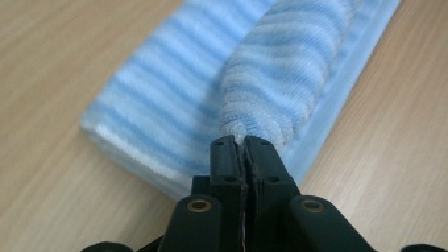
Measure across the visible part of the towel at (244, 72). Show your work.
Real span ≈ 13.4 cm
Endpoints: (161, 24), (332, 122)
Span in pixels = sqrt((332 - 161)^2 + (122 - 24)^2) = 197 px
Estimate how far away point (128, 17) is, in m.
0.22
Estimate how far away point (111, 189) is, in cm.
17.0
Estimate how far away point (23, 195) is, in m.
0.17
